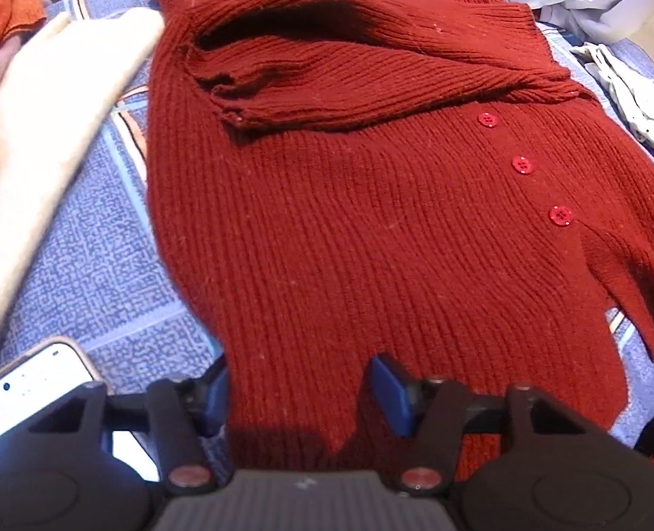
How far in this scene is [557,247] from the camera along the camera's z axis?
0.767 ft

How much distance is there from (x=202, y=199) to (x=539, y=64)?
37.0 centimetres

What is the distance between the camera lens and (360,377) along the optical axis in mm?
161

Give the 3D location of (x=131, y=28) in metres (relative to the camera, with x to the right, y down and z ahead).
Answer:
(-0.172, -0.214, 0.276)

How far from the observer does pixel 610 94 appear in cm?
43.8

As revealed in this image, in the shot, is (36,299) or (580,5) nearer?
(36,299)

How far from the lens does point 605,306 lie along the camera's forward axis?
0.758 feet

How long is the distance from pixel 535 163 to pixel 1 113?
1.400ft

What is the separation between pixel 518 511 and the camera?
0.048 metres

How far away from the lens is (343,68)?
271 millimetres

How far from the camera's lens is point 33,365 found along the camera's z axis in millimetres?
137

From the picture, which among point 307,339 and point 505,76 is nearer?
point 307,339

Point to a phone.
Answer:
(20, 394)

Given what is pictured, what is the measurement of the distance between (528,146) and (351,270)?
0.217m

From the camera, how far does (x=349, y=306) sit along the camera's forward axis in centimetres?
17.9

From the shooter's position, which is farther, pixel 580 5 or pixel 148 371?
pixel 580 5

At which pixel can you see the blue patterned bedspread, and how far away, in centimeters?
[99, 272], 17.8 centimeters

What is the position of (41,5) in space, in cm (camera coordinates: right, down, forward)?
(-28.6, -26.9, 25.5)

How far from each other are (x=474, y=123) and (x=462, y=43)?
9.9cm

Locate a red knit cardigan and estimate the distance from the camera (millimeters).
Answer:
(354, 245), 202 millimeters
